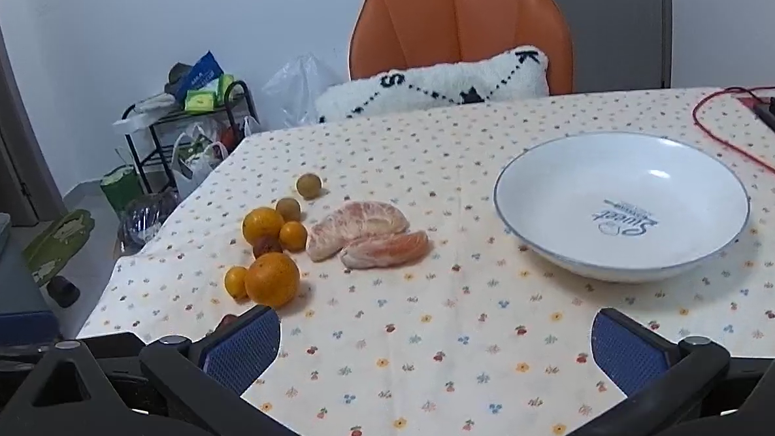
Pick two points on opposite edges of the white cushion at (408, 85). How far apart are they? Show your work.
Actual size ≈ 46.9 cm
Opposite edges: (320, 96), (546, 70)
Size in pixels = √((546 - 320)² + (96 - 70)²) = 227 px
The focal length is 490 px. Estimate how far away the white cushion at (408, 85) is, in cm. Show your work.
Depth = focal length × actual size / size in pixels = 490 × 46.9 / 227 = 101.2 cm
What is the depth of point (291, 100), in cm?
185.6
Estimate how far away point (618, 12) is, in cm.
186.0
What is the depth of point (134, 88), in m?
2.125
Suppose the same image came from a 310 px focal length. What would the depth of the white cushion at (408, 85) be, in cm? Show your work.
Depth = focal length × actual size / size in pixels = 310 × 46.9 / 227 = 64.0 cm
